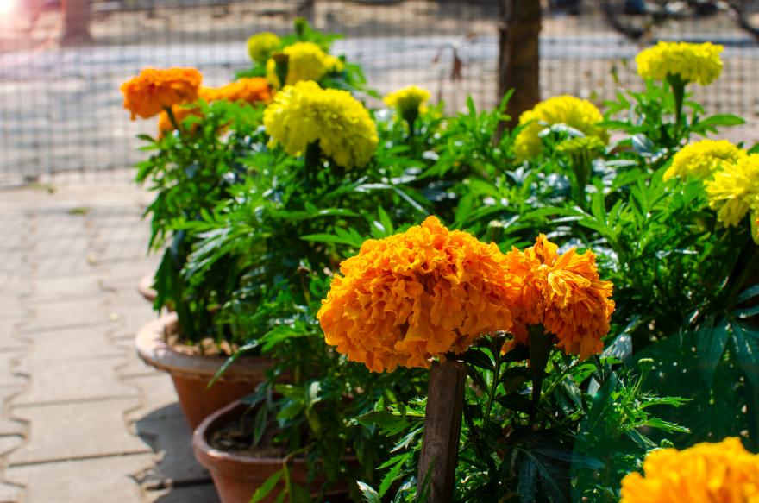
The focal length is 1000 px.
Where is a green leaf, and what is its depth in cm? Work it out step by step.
Location: (711, 348)
Edge pixels: (704, 380), (723, 319)
Size in the image = √((723 - 704)² + (380 - 319)²) = 64 px
Actual size ≈ 3.7 cm
Distance = focal length × actual size / size in the image = 1000 × 3.7 / 64 = 57.8 cm
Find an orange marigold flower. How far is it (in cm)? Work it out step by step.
Location: (417, 298)
Edge pixels: (322, 325), (513, 275)
Size in the image = √((513 - 322)² + (325 - 275)²) = 197 px
Actual size ≈ 9.3 cm
Distance = focal length × actual size / size in the image = 1000 × 9.3 / 197 = 47.2 cm
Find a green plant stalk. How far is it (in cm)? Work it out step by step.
Location: (494, 382)
Edge pixels: (486, 431), (497, 336)
Size in the image = √((497 - 486)² + (431 - 336)²) = 96 px
Actual size ≈ 4.8 cm
Distance = focal length × actual size / size in the image = 1000 × 4.8 / 96 = 50.0 cm
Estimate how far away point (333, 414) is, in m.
0.716
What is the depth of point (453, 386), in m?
0.487
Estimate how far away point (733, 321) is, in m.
0.603
